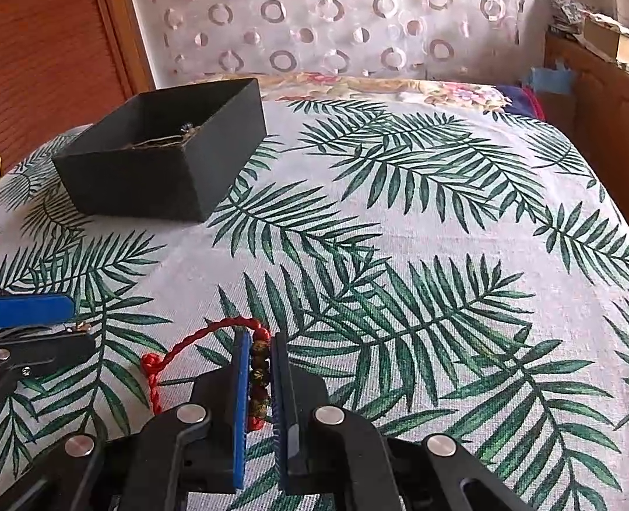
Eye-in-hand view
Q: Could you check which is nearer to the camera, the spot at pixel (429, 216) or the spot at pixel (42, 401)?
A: the spot at pixel (42, 401)
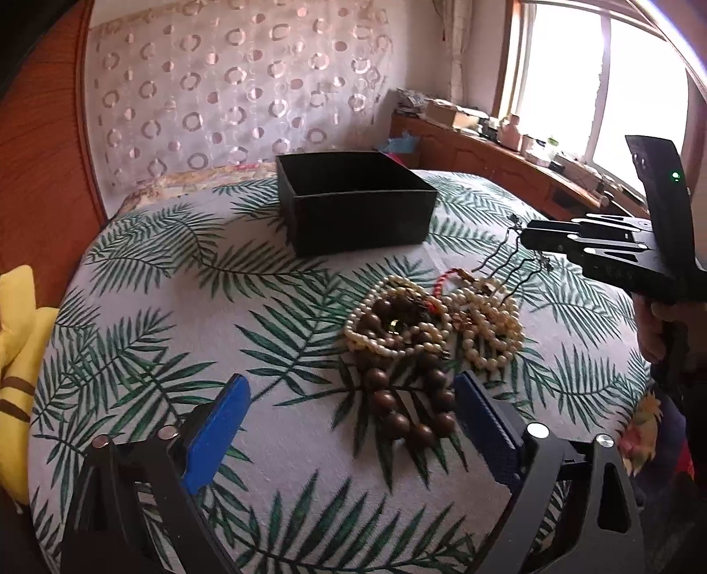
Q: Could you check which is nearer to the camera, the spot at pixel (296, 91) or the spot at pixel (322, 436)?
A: the spot at pixel (322, 436)
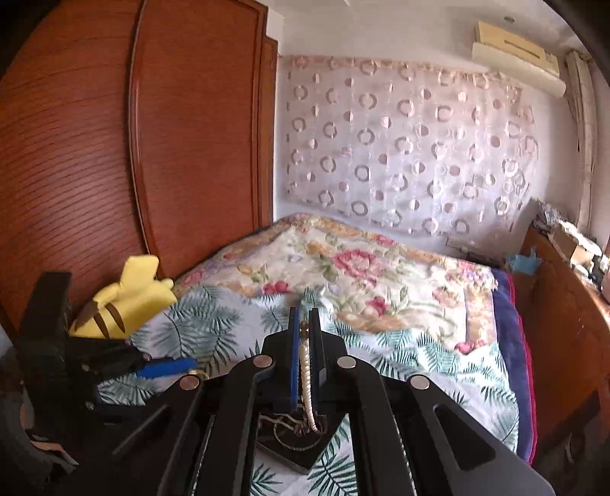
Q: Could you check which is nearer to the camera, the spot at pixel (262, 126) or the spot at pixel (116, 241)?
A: the spot at pixel (116, 241)
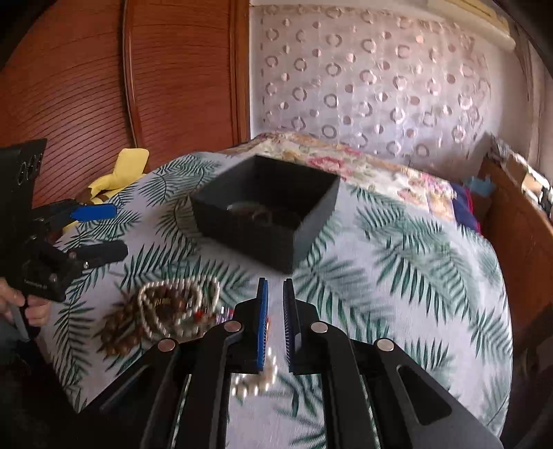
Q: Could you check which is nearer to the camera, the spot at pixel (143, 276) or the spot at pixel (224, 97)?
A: the spot at pixel (143, 276)
